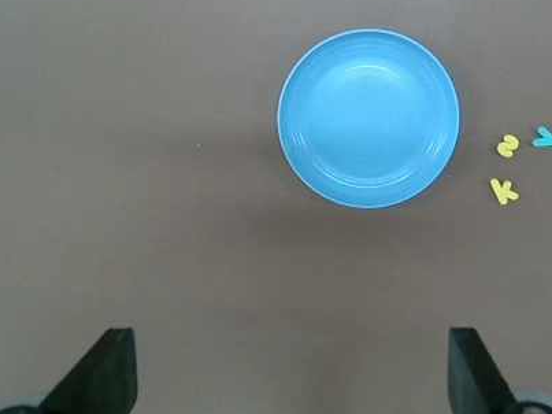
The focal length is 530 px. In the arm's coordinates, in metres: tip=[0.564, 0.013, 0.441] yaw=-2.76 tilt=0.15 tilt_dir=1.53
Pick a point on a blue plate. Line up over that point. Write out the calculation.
Blue plate: at (367, 108)
Spot straight below the gripper: (341, 108)
Error right in the picture: about 0.030 m
Error up in the picture: about -0.001 m
Picture right, in the arm's axes = (cos(yaw), sin(yaw)) = (cos(-2.76), sin(-2.76)) = (-0.928, -0.372)
Picture up, in the arm's axes = (-sin(yaw), cos(yaw)) = (0.372, -0.928)
Move = error right * picture right + error up * picture up = 0.030 * (-0.928, -0.372) + (-0.001) * (0.372, -0.928) = (-0.028, -0.010) m
New position = tip + move = (0.564, 0.013) + (-0.028, -0.010) = (0.536, 0.003) m
Length of the move = sqrt((-0.028)^2 + (-0.010)^2) = 0.030 m
Already lined up (within 0.02 m)? 0.030 >= 0.02, so no
